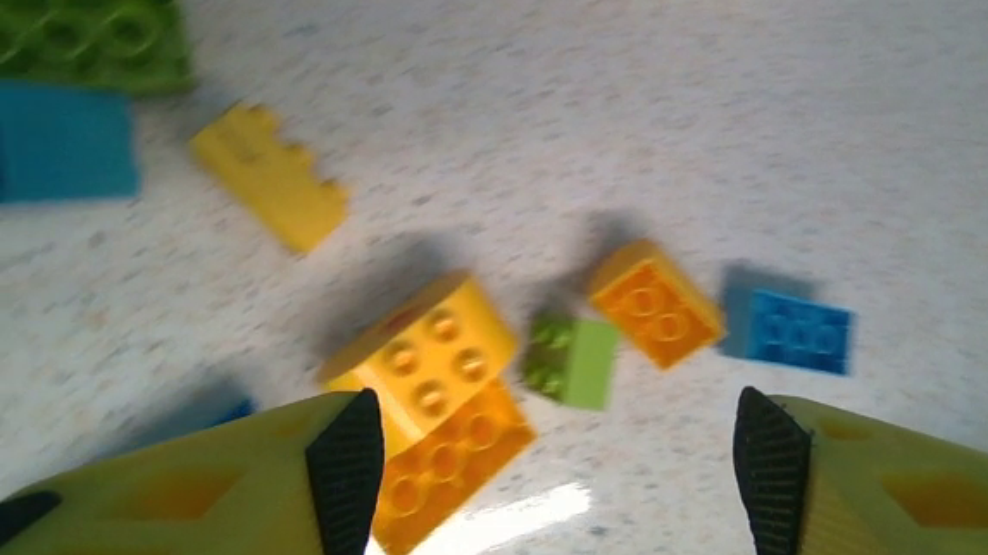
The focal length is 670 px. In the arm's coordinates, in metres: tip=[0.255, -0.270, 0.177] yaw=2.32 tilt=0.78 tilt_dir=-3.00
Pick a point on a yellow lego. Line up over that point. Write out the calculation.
Yellow lego: pixel (269, 174)
Where the gripper would land: (339, 338)
Offset right in the image ~ -0.027 m
Offset up in the image ~ 0.051 m
Image right, in the arm's axes = (cos(yaw), sin(yaw)) = (cos(2.32), sin(2.32)) = (-0.681, 0.732)
Image up, in the arm's axes = (-sin(yaw), cos(yaw)) = (-0.732, -0.681)
Move = offset right * image right + offset up * image up = -0.027 * (-0.681, 0.732) + 0.051 * (-0.732, -0.681) = (-0.019, -0.054) m
Target = tip + move = (0.255, -0.270) + (-0.019, -0.054) = (0.236, -0.324) m
Distance to move = sqrt((-0.019)**2 + (-0.054)**2) = 0.057 m
Lined up before moving (within 0.02 m)? 0.057 >= 0.02, so no
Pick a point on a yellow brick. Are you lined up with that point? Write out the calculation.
Yellow brick: pixel (442, 345)
Where the gripper would land: (339, 338)
Offset right in the image ~ 0.025 m
Offset up in the image ~ 0.000 m
Image right, in the arm's axes = (cos(yaw), sin(yaw)) = (cos(2.32), sin(2.32)) = (-0.681, 0.732)
Image up, in the arm's axes = (-sin(yaw), cos(yaw)) = (-0.732, -0.681)
Move = offset right * image right + offset up * image up = 0.025 * (-0.681, 0.732) + 0.000 * (-0.732, -0.681) = (-0.017, 0.018) m
Target = tip + move = (0.255, -0.270) + (-0.017, 0.018) = (0.238, -0.252) m
Distance to move = sqrt((-0.017)**2 + 0.018**2) = 0.025 m
Lined up (within 0.02 m)? 0.025 >= 0.02, so no
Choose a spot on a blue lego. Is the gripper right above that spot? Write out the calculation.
Blue lego: pixel (62, 135)
Where the gripper would land: (339, 338)
Offset right in the image ~ -0.081 m
Offset up in the image ~ 0.059 m
Image right, in the arm's axes = (cos(yaw), sin(yaw)) = (cos(2.32), sin(2.32)) = (-0.681, 0.732)
Image up, in the arm's axes = (-sin(yaw), cos(yaw)) = (-0.732, -0.681)
Move = offset right * image right + offset up * image up = -0.081 * (-0.681, 0.732) + 0.059 * (-0.732, -0.681) = (0.012, -0.099) m
Target = tip + move = (0.255, -0.270) + (0.012, -0.099) = (0.267, -0.369) m
Distance to move = sqrt(0.012**2 + (-0.099)**2) = 0.100 m
Lined up (within 0.02 m)? 0.100 >= 0.02, so no
